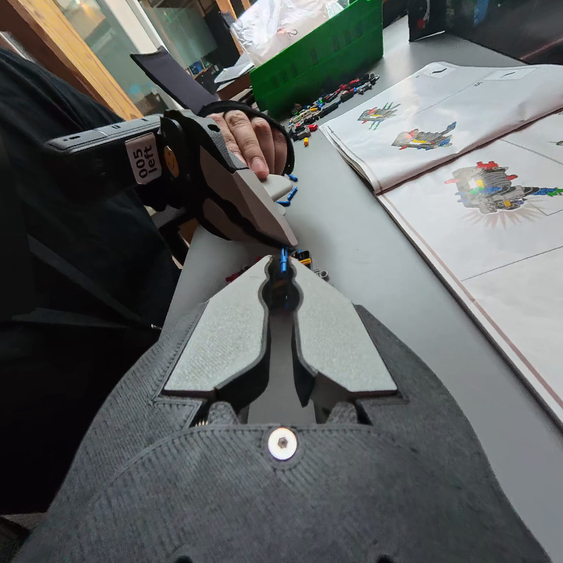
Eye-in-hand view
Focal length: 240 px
A string stretched from the point at 479,20 to the point at 276,314 would measure 50.9 cm.
The point at 267,113 sits 57.4 cm from the camera.
Along the camera's viewing axis, the point at 200,217 is 22.7 cm out.
Looking at the point at 5,338 and the point at 479,20, what sits nearer the lens is the point at 5,338.
The camera sees the point at 556,46 at a depth of 23.6 cm.
Along the camera's viewing axis, the point at 198,28 is 484.0 cm out.
The point at 276,314 sits 22.1 cm from the camera.
